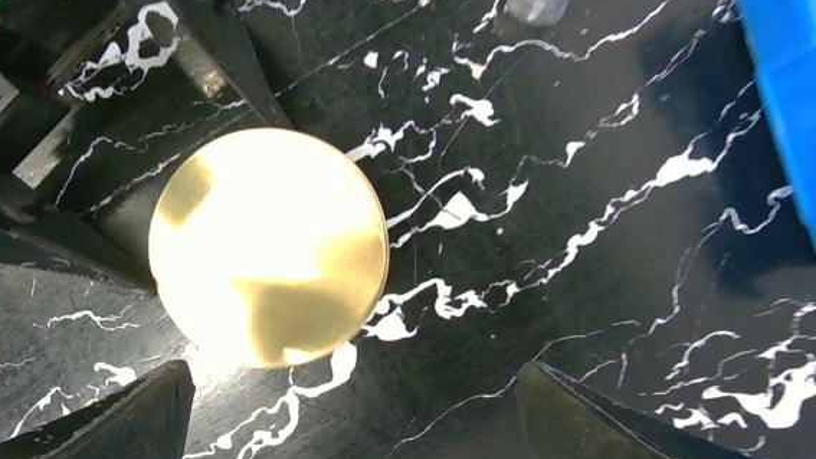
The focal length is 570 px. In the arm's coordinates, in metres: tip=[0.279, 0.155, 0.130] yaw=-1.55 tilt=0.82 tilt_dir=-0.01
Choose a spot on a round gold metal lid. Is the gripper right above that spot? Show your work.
Round gold metal lid: at (266, 246)
Where the gripper would land: (351, 347)
Gap right in the picture ≈ -0.028 m
Gap up in the picture ≈ 0.036 m
Picture right, in the arm's axes = (cos(yaw), sin(yaw)) = (cos(-1.55), sin(-1.55)) = (0.021, -1.000)
Picture up, in the arm's axes = (-sin(yaw), cos(yaw)) = (1.000, 0.021)
Move = gap right × picture right + gap up × picture up = -0.028 × (0.021, -1.000) + 0.036 × (1.000, 0.021) = (0.035, 0.029) m
New position = tip + move = (0.279, 0.155) + (0.035, 0.029) = (0.314, 0.184) m
Distance to move = √(0.035² + 0.029²) = 0.045 m
Lined up (within 0.02 m)? 0.045 ≥ 0.02, so no
